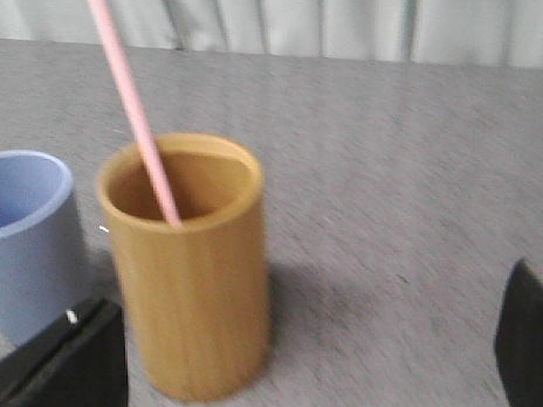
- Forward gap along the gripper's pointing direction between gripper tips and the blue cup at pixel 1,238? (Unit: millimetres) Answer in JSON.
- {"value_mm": 166}
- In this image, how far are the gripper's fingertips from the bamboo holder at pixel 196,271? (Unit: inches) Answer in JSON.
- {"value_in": 6.5}
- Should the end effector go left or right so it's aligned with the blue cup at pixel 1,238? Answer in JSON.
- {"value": "left"}
